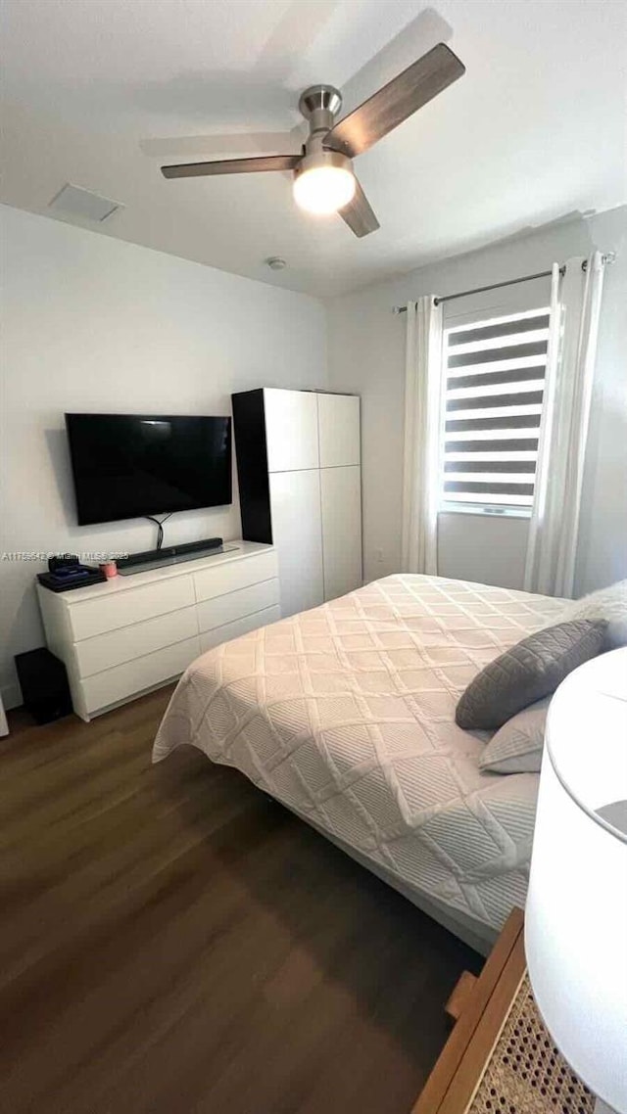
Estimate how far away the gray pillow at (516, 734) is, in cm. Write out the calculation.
Edges: (537, 702), (537, 773)
Physical size ≈ 18.2 cm
Size in pixels = 773 - 702 = 71 px
Focal length ≈ 450 px
Distance from the camera = focal length × physical size / size in pixels = 450 × 18.2 / 71 = 115.4 cm
